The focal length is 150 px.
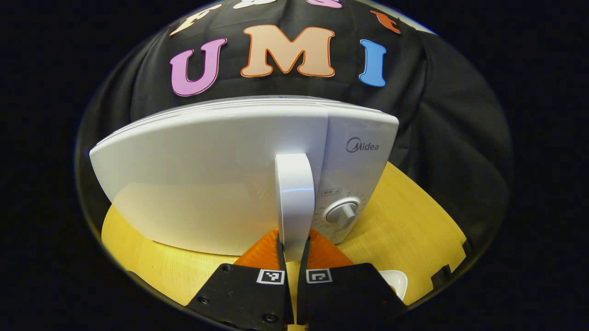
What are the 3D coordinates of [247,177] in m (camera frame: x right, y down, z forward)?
(-0.033, 0.008, 0.098)

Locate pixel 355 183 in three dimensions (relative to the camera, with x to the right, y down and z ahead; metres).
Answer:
(0.055, 0.016, 0.122)

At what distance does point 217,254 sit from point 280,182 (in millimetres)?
224

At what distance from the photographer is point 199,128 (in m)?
0.072

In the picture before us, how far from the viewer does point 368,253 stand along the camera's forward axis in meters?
0.200

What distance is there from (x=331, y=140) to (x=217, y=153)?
0.074m

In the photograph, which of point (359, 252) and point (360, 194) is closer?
point (360, 194)

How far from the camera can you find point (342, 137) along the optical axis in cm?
9.2

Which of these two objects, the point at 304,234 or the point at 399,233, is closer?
the point at 304,234

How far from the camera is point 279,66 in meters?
0.395

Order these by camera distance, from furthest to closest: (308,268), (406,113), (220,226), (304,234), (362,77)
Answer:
(406,113) → (362,77) → (220,226) → (304,234) → (308,268)

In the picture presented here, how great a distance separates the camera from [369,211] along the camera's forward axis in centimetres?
29.8

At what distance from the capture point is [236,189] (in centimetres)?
10.3

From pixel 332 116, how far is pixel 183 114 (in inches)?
3.91

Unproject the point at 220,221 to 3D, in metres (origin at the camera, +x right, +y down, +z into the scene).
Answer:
(-0.073, 0.060, 0.123)

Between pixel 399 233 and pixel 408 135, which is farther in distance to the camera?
pixel 408 135

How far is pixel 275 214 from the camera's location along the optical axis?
0.126 metres

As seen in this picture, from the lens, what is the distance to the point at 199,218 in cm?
11.8

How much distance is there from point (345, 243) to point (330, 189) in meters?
0.189

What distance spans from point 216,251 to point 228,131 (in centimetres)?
20.9

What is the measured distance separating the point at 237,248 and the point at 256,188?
0.131 m

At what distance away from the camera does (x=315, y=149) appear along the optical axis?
3.70 inches

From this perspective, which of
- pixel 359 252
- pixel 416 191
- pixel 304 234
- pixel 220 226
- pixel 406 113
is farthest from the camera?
pixel 406 113
